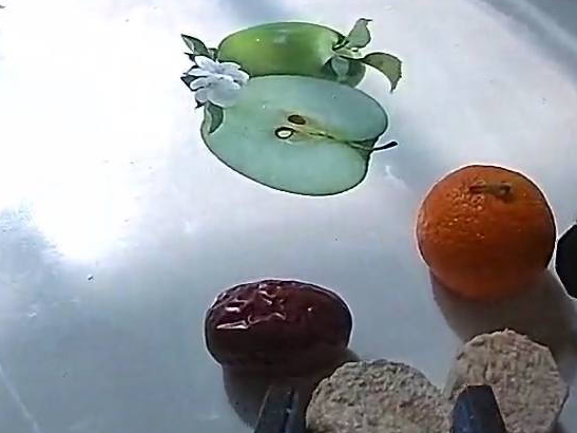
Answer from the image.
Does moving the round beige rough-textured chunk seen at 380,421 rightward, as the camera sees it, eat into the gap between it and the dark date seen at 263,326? No.
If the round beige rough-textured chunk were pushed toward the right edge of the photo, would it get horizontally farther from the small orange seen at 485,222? No.
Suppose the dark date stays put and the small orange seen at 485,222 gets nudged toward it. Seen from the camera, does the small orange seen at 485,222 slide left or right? Left.
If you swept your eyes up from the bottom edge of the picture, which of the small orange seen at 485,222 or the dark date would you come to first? The dark date.
